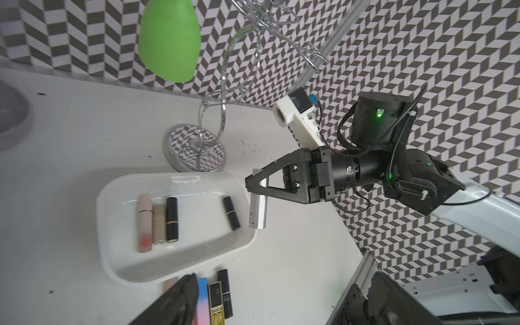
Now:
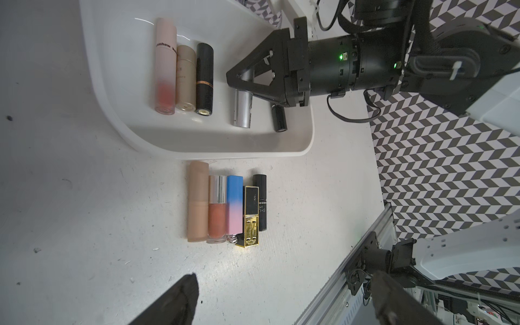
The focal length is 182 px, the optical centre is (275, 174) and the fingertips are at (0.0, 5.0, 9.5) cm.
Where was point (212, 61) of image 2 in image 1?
[176, 206]
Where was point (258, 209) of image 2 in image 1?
[222, 300]
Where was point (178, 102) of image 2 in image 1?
[154, 241]
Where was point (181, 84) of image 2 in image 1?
[155, 230]
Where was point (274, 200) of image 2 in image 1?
[239, 286]
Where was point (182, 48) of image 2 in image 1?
[156, 207]
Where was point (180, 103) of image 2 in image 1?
[155, 242]
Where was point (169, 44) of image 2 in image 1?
[147, 209]
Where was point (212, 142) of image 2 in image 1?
[181, 259]
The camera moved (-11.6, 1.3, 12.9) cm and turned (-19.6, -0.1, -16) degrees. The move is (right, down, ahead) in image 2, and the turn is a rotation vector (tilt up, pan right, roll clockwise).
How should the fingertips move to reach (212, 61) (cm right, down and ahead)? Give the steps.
Match in image 1: (176, 206)
Lens distortion: small, but non-square pixels can throw off triangulation
Depth ≈ 24.1 cm
Right of the camera ≈ -8.4 cm
Down from the camera ≈ -14.1 cm
Offset = (right, down, depth) - fingertips = (-8.4, -14.1, 24.1) - (0.0, 5.0, 9.5) = (-8.4, -19.1, 14.6) cm
Between the fingers? no
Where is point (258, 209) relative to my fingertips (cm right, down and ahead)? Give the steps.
Match in image 1: (222, 300)
Lens distortion: small
Corrected for the turn = (222, 300) rotated by (19.6, 0.1, 16) degrees = (209, 208)
Shift in x = 209 - 258 = -49 px
Pixels from centre = 209 - 275 = -66 px
Depth = (focal length × move right - pixels from centre × move ahead) / shift = (182 × (-11.6) - (-66) × 12.9) / (-49) = (-2111.2 - (-851.4)) / (-49) = -1259.8 / (-49) = 25.7 cm
Right of the camera ≈ -2.4 cm
Down from the camera ≈ 4.7 cm
Offset = (right, down, depth) - fingertips = (-2.4, 4.7, 25.7) - (0.0, 5.0, 9.5) = (-2.4, -0.3, 16.2) cm
Between the fingers? no
